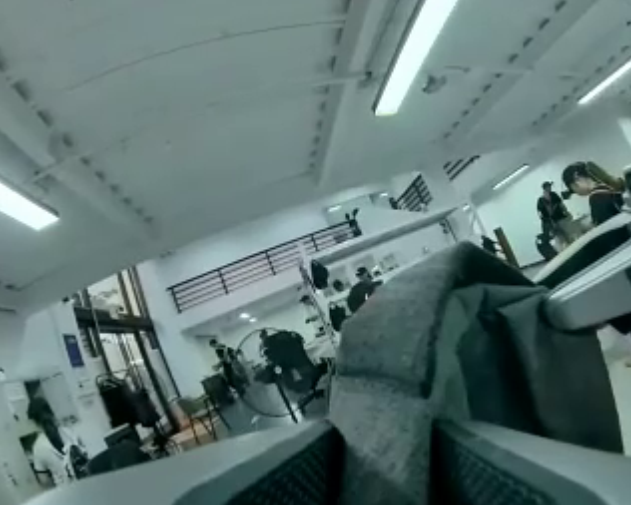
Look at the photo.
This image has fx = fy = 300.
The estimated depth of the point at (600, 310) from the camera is 0.115 m.
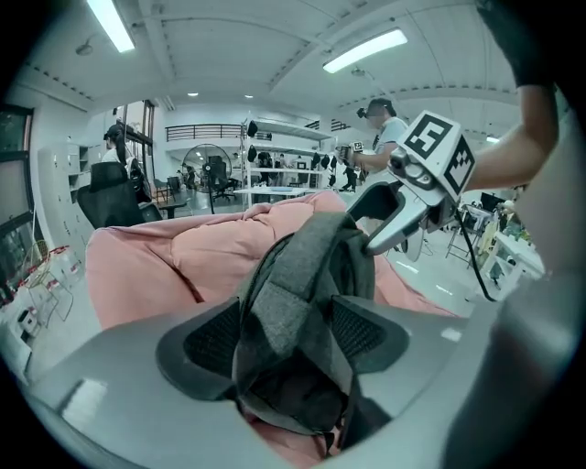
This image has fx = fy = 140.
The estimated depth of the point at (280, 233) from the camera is 0.305 m.
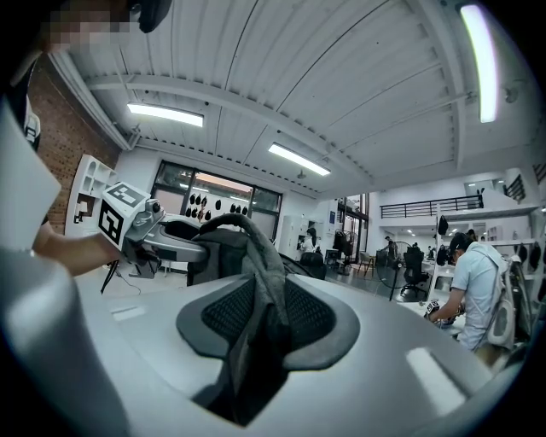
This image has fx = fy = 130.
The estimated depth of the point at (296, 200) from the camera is 4.062 m.
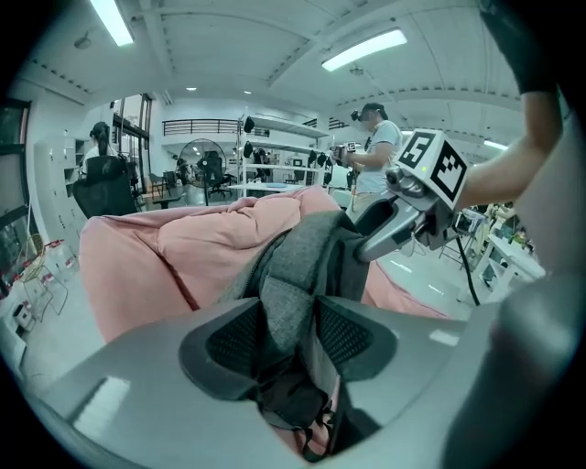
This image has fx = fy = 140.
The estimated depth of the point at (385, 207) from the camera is 0.194 m.
